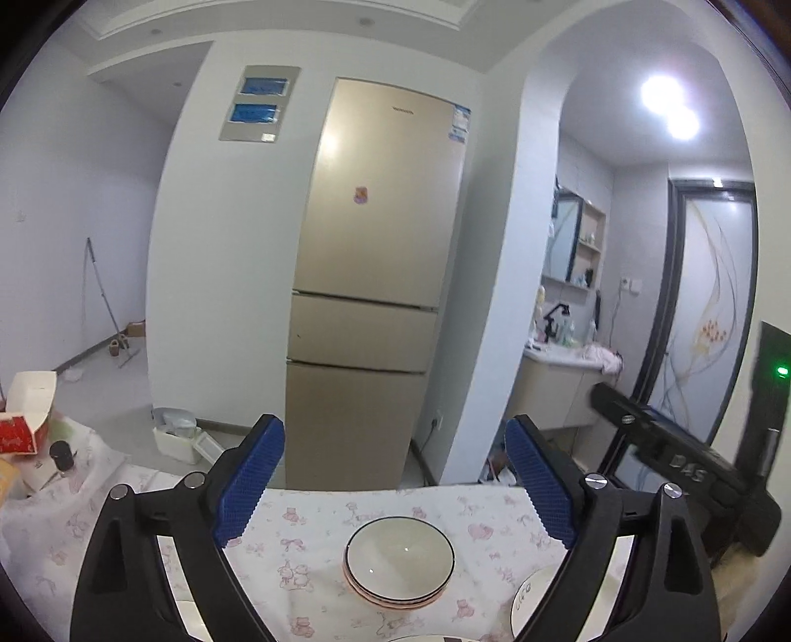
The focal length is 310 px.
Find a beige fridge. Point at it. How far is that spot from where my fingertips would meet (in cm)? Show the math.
Where the fingertips would meet: pixel (394, 412), depth ≈ 13.1 cm
Beige fridge: pixel (380, 215), depth ≈ 96.6 cm
Forward = object depth − fingertip depth = 96.6 − 13.1 = 83.5 cm
Right of the fingertips ≈ -4.9 cm
Down from the fingertips ≈ -43.0 cm
Distance = √(forward² + right² + down²) = √(83.5² + (-4.9)² + (-43.0)²) = 94.0 cm
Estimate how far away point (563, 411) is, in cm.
149.7
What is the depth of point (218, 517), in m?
0.065
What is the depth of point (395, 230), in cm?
99.1
